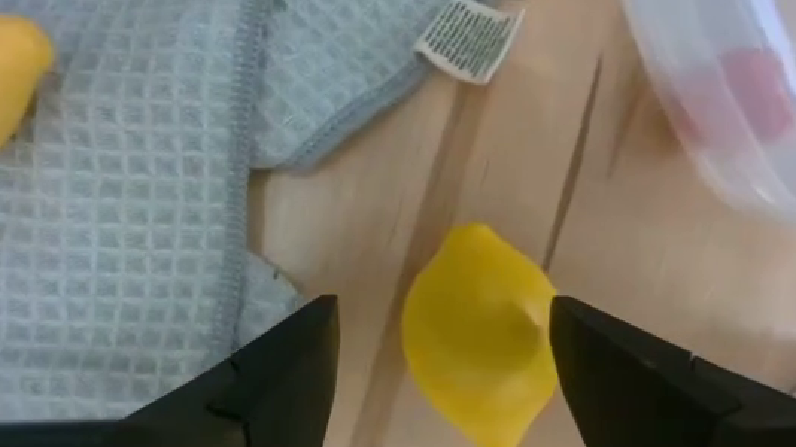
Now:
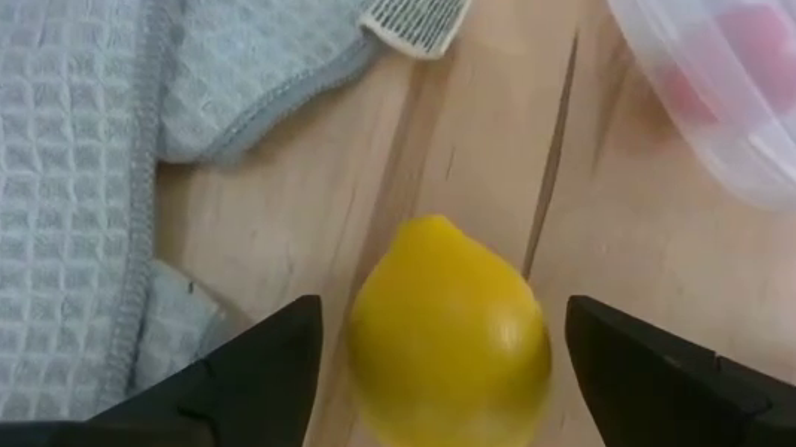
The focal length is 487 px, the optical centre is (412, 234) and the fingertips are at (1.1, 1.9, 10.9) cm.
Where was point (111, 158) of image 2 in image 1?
[212, 167]
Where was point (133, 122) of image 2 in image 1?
[230, 138]
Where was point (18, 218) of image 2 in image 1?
[138, 214]
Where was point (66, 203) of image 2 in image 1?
[176, 203]
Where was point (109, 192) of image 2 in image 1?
[210, 195]
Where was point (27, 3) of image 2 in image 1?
[140, 33]
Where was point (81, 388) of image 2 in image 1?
[193, 352]
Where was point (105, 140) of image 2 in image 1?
[207, 152]
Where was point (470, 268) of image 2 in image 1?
[507, 272]
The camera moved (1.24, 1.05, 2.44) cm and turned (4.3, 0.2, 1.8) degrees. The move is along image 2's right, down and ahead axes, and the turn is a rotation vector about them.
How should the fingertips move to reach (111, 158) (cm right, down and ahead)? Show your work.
Same point in image 1: (212, 167)
Lens distortion: small
Corrected for the turn = (212, 167) rotated by (-4.3, -0.2, -1.8) degrees = (210, 210)
Disparity in x = 210 - 111 = 99 px
Pixels from centre = 210 - 412 = -202 px
Depth = (focal length · move right - pixels from centre · move ahead) / disparity = (487 · 1.24 - (-202) · 2.44) / 99 = (603.88 - (-492.88)) / 99 = 1096.76 / 99 = 11.1 cm
Right of the camera = (x - centre x) · depth / focal length = (111 - 412) · 11.1 / 487 = -6.9 cm
Down from the camera = (y - centre y) · depth / focal length = (158 - 234) · 11.1 / 487 = -1.7 cm
Offset = (right, down, depth) - fingertips = (-6.9, -1.7, 11.1) - (1.1, 1.9, 10.9) = (-8.0, -3.6, 0.2) cm
Between the fingers? no
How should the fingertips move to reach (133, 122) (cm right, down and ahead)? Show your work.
Same point in image 1: (230, 138)
Lens distortion: small
Corrected for the turn = (230, 138) rotated by (-4.3, -0.2, -1.8) degrees = (228, 181)
Disparity in x = 228 - 133 = 95 px
Pixels from centre = 228 - 412 = -184 px
Depth = (focal length · move right - pixels from centre · move ahead) / disparity = (487 · 1.24 - (-184) · 2.44) / 95 = (603.88 - (-448.96)) / 95 = 1052.84 / 95 = 11.1 cm
Right of the camera = (x - centre x) · depth / focal length = (133 - 412) · 11.1 / 487 = -6.4 cm
Down from the camera = (y - centre y) · depth / focal length = (122 - 234) · 11.1 / 487 = -2.6 cm
Offset = (right, down, depth) - fingertips = (-6.4, -2.6, 11.1) - (1.1, 1.9, 10.9) = (-7.5, -4.5, 0.2) cm
Between the fingers? no
